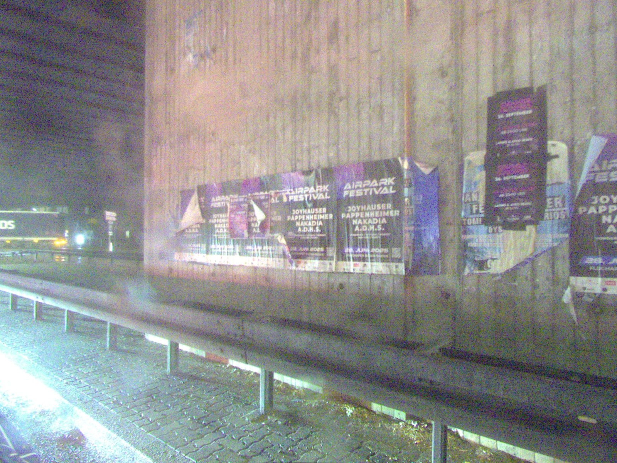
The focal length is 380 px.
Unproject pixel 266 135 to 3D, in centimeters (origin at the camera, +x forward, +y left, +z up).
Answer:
(365, 40, 89)

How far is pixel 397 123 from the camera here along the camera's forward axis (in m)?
2.81

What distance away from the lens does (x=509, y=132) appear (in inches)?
93.3

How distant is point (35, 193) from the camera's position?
57536 millimetres

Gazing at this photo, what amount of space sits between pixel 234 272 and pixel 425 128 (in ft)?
7.37

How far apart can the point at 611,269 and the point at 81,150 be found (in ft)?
58.7

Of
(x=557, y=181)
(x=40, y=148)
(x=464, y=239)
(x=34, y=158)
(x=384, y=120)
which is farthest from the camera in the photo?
(x=34, y=158)

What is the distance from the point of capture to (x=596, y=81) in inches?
83.5

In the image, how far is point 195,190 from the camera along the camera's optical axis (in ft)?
14.0

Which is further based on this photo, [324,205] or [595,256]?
[324,205]

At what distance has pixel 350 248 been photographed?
3035 millimetres

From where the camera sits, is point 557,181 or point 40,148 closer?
point 557,181

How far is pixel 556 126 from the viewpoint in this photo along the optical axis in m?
2.23

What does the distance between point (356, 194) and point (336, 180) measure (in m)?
0.22

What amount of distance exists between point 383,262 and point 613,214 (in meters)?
1.35

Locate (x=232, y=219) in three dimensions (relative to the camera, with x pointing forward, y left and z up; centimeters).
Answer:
(391, 78, 12)

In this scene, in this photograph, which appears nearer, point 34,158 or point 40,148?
point 40,148

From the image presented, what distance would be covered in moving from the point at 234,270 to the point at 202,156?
1.31m

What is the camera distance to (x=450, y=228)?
262 centimetres

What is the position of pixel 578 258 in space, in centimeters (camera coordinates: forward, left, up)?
(214, -148, -14)

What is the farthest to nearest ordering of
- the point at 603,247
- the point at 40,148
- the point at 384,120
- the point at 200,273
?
1. the point at 40,148
2. the point at 200,273
3. the point at 384,120
4. the point at 603,247

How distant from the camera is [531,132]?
7.50 feet

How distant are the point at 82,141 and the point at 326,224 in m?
14.7
